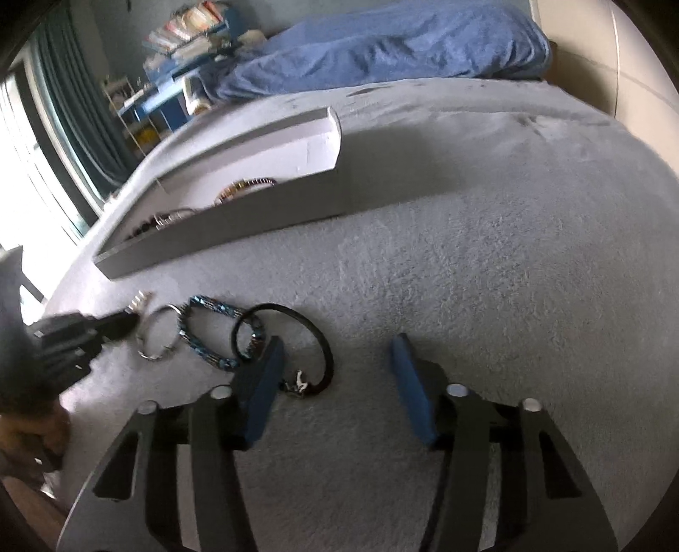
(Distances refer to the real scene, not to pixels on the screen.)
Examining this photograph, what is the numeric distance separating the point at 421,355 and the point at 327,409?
0.05m

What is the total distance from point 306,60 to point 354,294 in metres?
0.96

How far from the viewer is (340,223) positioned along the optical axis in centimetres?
17.8

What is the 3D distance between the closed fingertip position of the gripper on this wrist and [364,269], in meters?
0.05

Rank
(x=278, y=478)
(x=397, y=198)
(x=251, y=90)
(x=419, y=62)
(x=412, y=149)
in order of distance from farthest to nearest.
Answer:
(x=251, y=90) > (x=419, y=62) > (x=412, y=149) > (x=397, y=198) > (x=278, y=478)

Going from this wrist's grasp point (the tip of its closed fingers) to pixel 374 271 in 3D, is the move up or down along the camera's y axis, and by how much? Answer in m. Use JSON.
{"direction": "up", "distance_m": 0.041}

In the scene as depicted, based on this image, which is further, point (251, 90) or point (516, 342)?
point (251, 90)

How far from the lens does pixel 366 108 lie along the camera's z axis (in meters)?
0.37

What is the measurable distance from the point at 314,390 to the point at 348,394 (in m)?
0.01

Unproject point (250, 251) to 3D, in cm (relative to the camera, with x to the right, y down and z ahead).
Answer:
(-6.2, -2.0, 18.2)

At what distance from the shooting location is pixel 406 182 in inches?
7.63

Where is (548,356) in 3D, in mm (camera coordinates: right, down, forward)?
(97, 36, 86)

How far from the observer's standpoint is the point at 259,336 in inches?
5.13

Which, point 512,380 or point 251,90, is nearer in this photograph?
point 512,380

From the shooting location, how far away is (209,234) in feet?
0.62

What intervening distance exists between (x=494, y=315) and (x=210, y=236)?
20.1cm

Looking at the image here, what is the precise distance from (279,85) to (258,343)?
96.6cm

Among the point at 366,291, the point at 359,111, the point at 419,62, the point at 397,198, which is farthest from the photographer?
the point at 419,62

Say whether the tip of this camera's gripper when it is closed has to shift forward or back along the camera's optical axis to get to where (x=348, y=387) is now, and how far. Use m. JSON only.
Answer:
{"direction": "back", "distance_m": 0.024}

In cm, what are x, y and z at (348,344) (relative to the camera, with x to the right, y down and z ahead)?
(0.6, 3.0, 11.9)

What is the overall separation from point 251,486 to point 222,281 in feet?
0.43

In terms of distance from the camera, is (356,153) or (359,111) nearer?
(356,153)

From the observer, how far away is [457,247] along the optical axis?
0.458 ft

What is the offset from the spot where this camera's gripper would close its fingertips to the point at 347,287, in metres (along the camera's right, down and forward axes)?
(0.005, -0.032, 0.012)

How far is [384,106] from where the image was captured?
367 mm

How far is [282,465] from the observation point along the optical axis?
87mm

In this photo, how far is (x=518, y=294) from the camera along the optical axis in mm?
111
